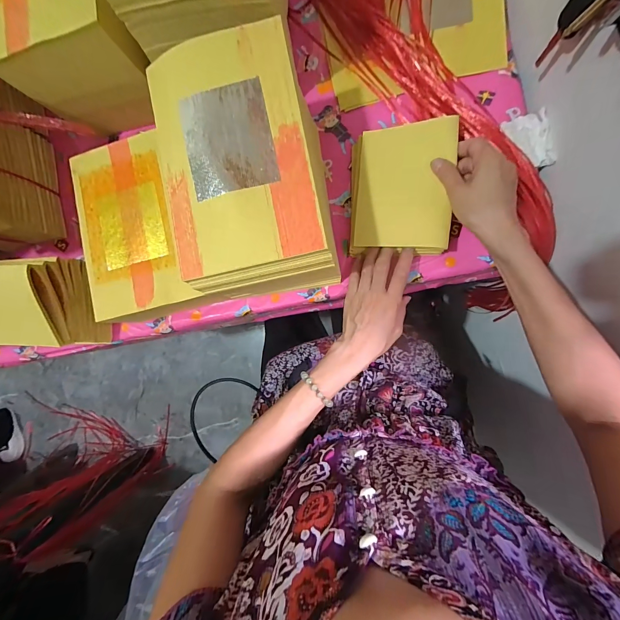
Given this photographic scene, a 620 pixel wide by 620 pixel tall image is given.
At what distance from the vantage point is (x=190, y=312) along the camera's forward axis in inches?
18.61

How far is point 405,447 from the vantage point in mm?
316

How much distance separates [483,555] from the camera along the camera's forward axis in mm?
196

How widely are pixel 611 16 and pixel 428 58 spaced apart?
20.5cm

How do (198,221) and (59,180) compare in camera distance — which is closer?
(198,221)

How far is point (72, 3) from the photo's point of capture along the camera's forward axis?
13.64 inches

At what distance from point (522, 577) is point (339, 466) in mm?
157

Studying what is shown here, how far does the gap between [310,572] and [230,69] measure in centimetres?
43.1

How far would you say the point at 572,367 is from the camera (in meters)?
0.307

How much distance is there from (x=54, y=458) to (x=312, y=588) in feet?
5.076

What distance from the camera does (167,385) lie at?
4.239ft

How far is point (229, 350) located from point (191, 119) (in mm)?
1045

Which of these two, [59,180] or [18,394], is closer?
[59,180]

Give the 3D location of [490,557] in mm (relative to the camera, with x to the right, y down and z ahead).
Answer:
(110, 152, 193)

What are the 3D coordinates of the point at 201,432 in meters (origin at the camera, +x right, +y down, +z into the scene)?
(-0.428, 0.483, 1.218)

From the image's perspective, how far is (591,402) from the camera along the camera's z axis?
0.986 ft

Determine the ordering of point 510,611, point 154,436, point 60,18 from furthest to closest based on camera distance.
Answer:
point 154,436 > point 60,18 > point 510,611

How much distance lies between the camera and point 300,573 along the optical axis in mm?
204

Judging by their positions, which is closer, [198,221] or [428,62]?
[198,221]

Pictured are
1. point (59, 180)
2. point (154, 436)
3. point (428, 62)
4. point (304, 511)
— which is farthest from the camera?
point (154, 436)

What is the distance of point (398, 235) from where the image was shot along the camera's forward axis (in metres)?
0.398

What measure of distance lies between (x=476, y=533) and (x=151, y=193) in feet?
1.566

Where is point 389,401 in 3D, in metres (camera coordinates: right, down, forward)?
(0.116, 0.135, 0.458)
